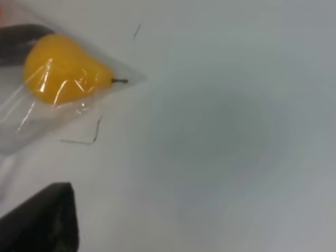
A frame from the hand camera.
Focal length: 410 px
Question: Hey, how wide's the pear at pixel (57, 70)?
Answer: roughly 0.083 m

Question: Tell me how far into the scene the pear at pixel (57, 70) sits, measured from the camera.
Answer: I'd say 0.469 m.

